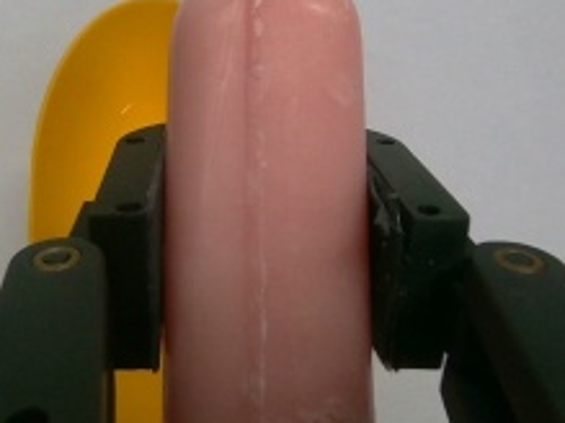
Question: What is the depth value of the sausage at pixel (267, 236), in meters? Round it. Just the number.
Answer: 0.07

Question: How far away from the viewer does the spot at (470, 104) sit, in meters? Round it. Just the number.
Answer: 0.21

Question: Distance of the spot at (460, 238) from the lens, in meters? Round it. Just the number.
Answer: 0.08

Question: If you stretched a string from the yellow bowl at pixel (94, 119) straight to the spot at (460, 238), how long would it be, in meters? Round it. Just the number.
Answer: 0.10

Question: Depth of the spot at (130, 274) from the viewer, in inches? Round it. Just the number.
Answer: 3

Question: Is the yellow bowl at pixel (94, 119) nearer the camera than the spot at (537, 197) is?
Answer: Yes.

